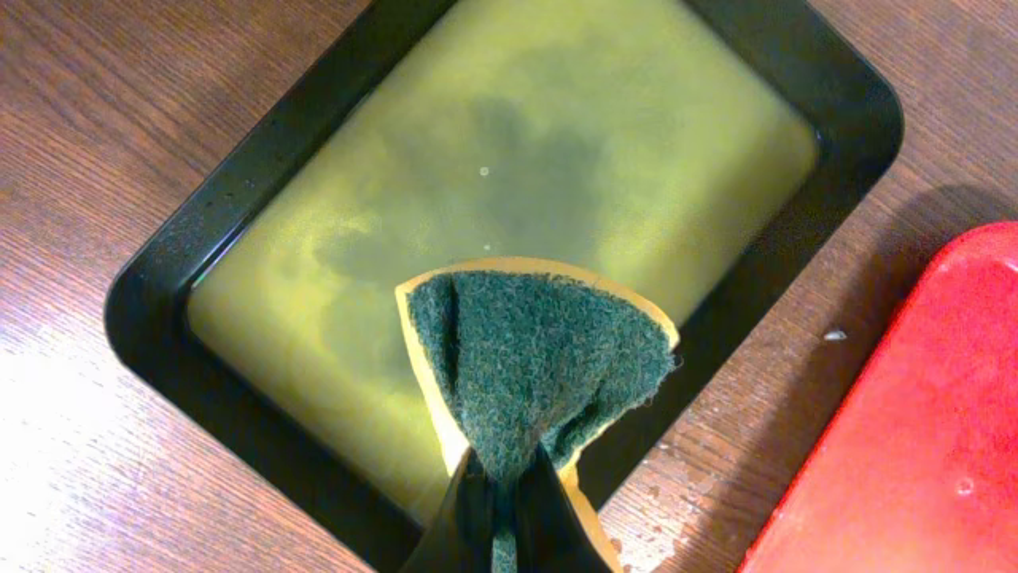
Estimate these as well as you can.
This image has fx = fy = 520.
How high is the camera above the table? The camera is at 230 mm.
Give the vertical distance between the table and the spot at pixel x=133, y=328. Its height is 32 mm.
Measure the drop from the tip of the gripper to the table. I'd estimate 136 mm.
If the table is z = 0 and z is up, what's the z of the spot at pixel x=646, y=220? It's 0 mm up.
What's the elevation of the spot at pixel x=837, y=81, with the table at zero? It's 29 mm up.
